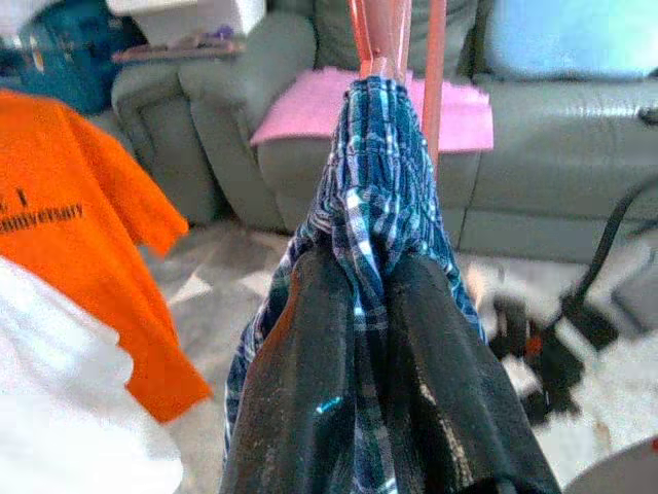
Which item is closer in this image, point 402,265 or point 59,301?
point 402,265

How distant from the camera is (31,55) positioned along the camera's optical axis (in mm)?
1069

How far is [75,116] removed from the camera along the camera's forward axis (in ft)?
1.978

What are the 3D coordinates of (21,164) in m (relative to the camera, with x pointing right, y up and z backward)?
(-0.455, 0.121, -0.595)

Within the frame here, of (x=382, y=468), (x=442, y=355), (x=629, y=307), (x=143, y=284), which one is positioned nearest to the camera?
(x=442, y=355)

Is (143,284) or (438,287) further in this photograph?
(143,284)

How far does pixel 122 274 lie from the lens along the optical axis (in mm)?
738

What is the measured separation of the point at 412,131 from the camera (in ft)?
0.347

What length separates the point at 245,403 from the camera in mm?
60

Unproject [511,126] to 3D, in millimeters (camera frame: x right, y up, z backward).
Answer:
(399, 275, -937)

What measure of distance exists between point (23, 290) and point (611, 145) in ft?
3.665

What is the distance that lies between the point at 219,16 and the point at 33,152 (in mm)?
733

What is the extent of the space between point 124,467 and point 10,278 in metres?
0.440

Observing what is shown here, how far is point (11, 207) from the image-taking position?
2.009 feet

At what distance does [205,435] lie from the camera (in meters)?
0.920

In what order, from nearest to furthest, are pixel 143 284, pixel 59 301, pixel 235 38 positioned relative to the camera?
pixel 59 301
pixel 143 284
pixel 235 38

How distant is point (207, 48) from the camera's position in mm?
1006

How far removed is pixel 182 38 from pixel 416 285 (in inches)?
49.88

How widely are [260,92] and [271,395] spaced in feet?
3.439

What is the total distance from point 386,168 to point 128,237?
73.4 centimetres

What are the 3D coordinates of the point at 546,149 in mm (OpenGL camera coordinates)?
(473, 219, -925)

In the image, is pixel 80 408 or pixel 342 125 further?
pixel 80 408

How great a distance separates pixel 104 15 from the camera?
1.082 metres
